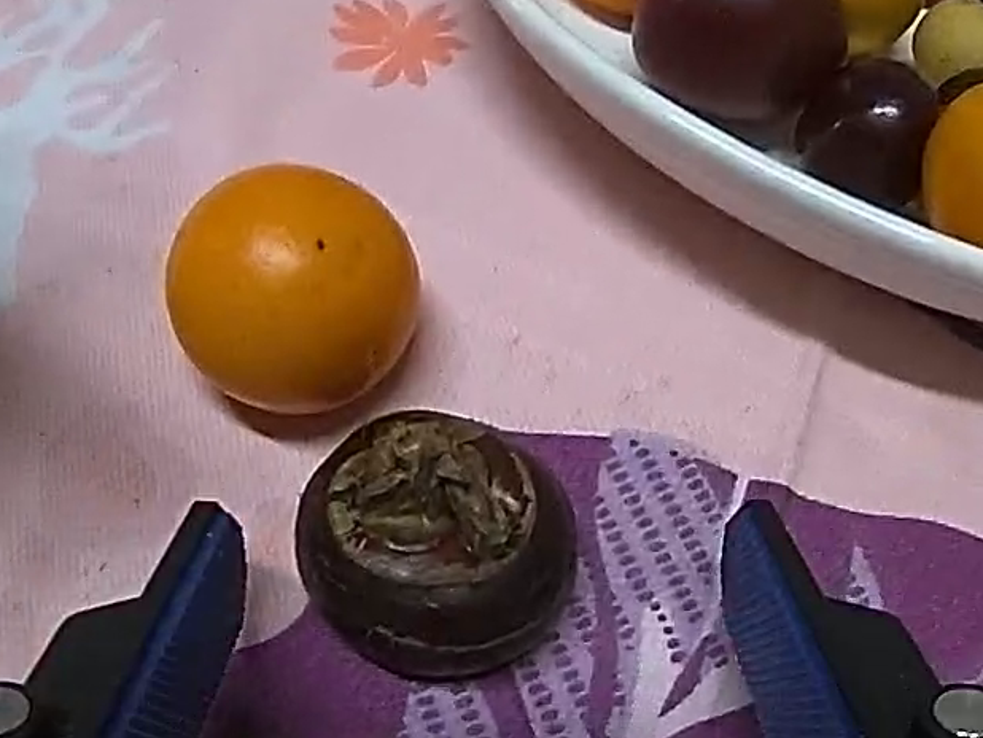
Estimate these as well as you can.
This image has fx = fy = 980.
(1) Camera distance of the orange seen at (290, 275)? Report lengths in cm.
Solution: The orange seen at (290, 275) sits about 13.4cm away.
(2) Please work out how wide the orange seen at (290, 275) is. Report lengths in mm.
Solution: Around 38mm, I'd say.
